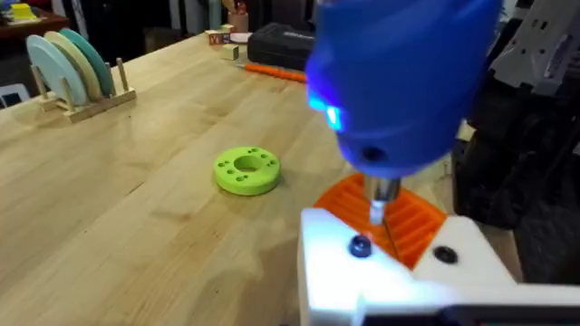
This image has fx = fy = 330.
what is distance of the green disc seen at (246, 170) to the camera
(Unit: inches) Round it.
Approximately 18in.
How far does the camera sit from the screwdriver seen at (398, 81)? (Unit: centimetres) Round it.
Depth: 7cm.
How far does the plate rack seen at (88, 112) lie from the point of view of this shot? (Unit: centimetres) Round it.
Somewhere near 54cm.
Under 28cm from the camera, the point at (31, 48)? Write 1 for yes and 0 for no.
0
